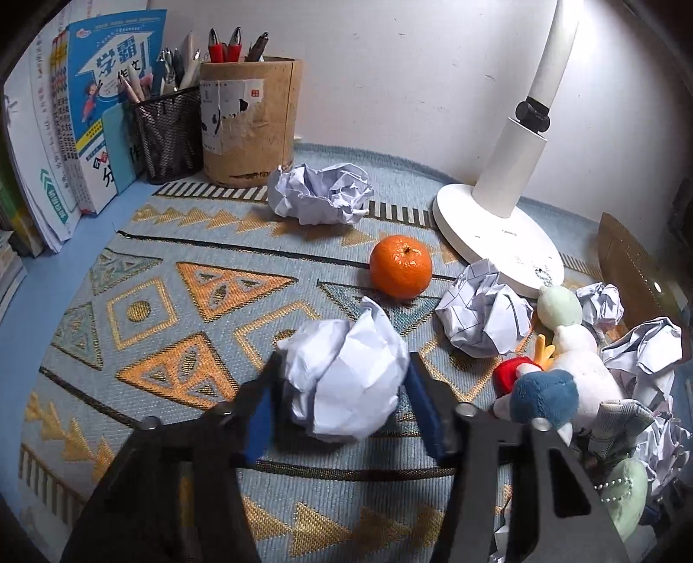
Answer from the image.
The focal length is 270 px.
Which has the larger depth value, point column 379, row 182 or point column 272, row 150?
point column 379, row 182
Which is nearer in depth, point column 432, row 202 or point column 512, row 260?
point column 512, row 260
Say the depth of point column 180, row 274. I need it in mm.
150 millimeters
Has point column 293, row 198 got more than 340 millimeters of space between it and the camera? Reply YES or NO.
NO
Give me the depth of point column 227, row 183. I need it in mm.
215 millimeters
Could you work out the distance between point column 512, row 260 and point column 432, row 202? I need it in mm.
103 millimeters
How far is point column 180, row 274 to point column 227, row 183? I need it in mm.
110 millimeters
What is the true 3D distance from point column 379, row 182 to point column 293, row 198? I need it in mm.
122 millimeters
